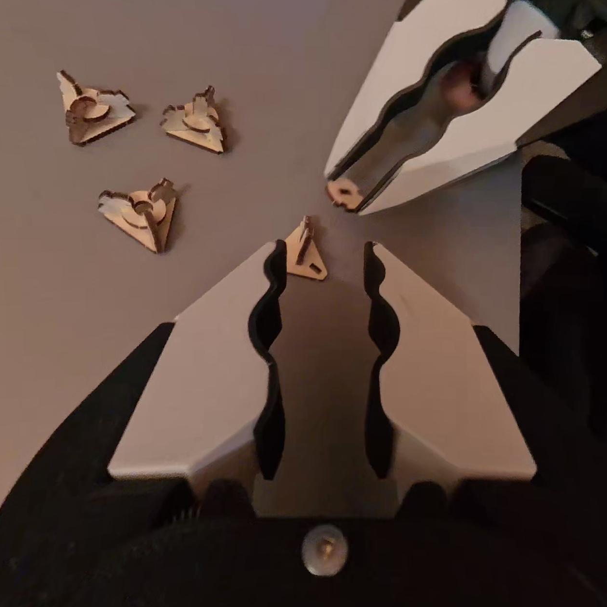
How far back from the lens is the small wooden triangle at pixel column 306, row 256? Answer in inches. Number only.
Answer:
7
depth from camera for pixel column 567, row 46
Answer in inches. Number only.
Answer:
5
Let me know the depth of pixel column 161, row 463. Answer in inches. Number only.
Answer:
3
